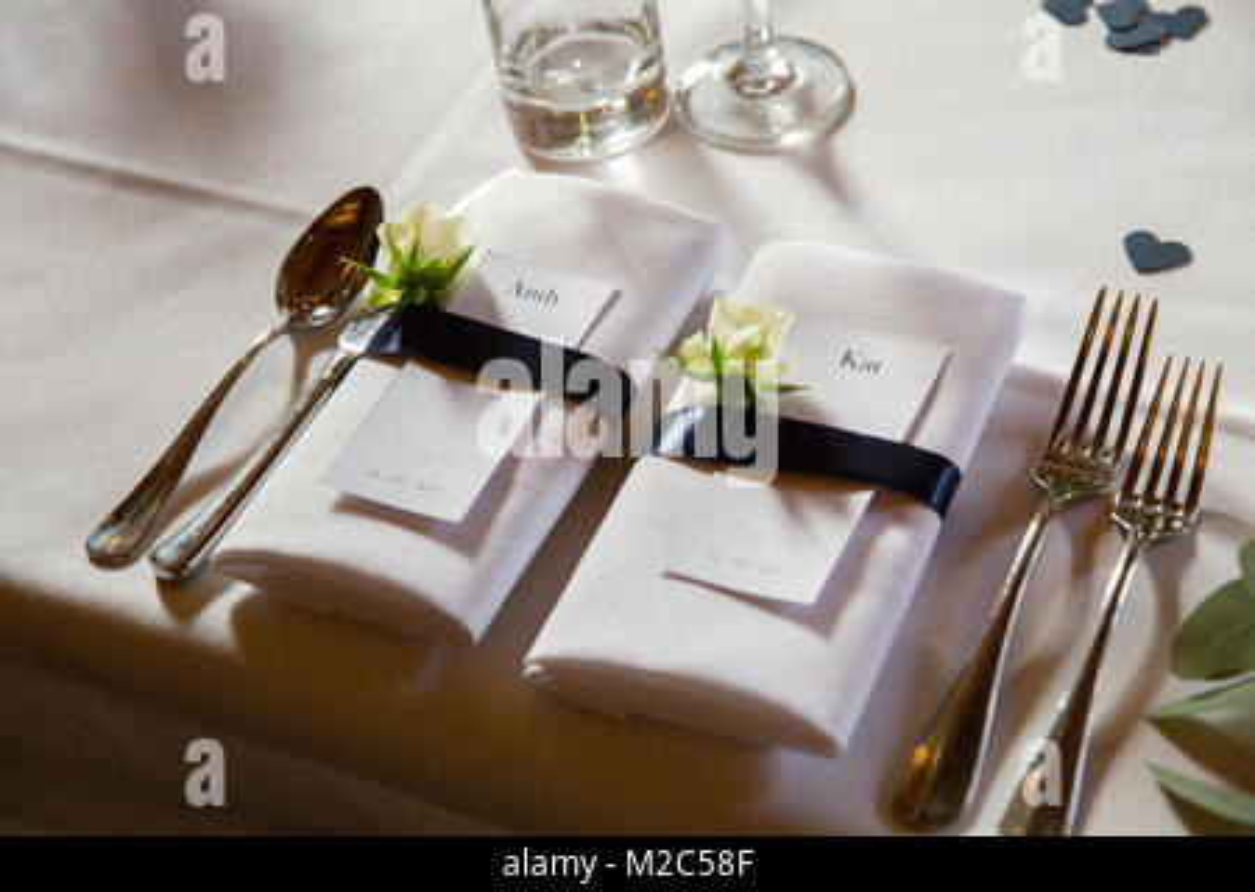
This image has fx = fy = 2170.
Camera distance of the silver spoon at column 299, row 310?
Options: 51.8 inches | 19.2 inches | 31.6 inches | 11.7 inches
31.6 inches
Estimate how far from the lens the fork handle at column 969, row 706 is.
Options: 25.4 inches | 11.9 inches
25.4 inches
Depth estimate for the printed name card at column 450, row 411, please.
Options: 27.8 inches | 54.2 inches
27.8 inches
